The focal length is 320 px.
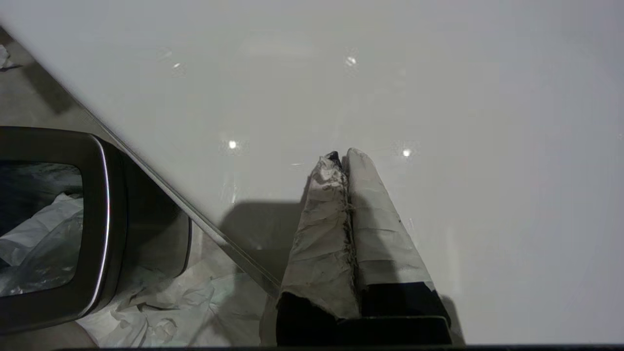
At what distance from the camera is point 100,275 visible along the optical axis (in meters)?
0.287

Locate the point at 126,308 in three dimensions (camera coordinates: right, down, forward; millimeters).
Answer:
(-303, 209, 511)

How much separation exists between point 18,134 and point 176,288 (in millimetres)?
332

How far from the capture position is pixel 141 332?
510 millimetres

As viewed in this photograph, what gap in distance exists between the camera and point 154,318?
519 mm

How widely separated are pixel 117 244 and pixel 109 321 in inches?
11.42

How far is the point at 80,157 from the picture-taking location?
311 mm

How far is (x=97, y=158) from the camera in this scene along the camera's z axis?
309 millimetres

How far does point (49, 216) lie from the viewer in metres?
0.400

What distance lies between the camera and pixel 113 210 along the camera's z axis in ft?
1.008

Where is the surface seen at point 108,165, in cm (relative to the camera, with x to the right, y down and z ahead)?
(-20.1, -1.4, 31.2)

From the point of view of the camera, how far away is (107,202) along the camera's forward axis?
11.96 inches

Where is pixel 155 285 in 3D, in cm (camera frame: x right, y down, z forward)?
(-26.8, 17.9, 53.8)

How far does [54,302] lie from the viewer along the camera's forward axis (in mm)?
282
